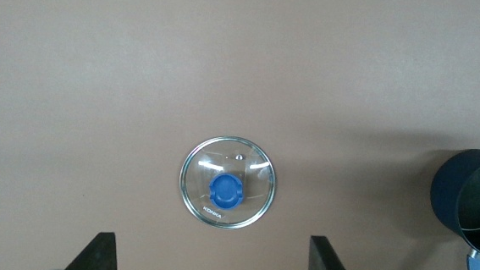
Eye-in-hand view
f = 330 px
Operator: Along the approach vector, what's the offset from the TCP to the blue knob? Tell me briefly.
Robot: About 14.5 inches.
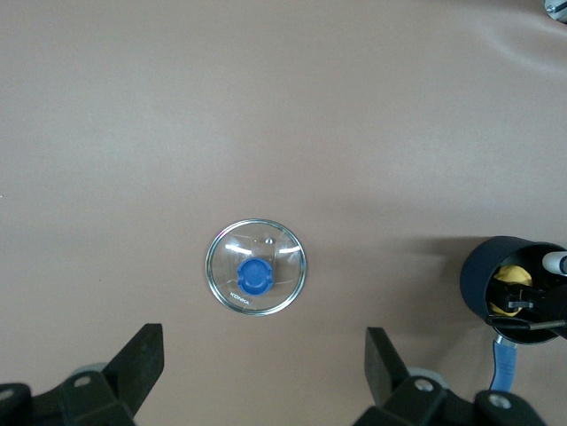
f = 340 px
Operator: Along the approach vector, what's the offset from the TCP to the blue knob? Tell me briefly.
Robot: About 14.5 inches.
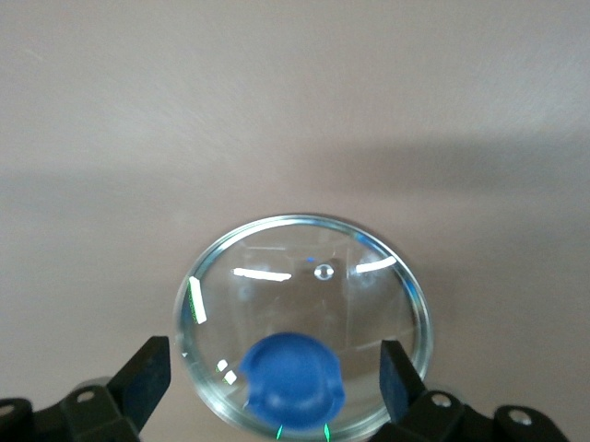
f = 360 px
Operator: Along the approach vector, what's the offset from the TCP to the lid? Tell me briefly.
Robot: About 3.1 inches.
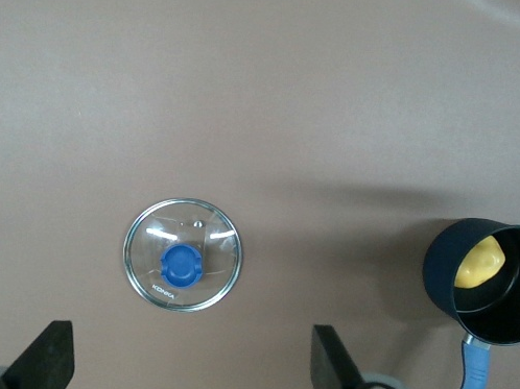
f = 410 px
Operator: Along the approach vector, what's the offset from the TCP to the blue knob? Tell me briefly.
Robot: About 14.5 inches.
